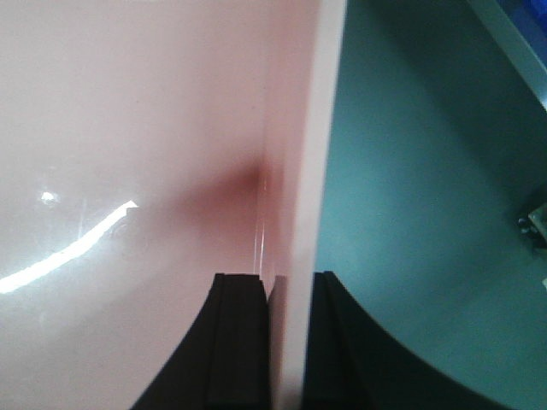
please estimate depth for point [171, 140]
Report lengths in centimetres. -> 17.4cm
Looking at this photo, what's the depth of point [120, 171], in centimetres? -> 17.4cm
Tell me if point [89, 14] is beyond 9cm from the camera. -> Yes
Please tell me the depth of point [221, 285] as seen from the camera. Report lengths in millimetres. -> 105mm
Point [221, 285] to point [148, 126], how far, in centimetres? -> 9.3cm
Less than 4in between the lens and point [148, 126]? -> No
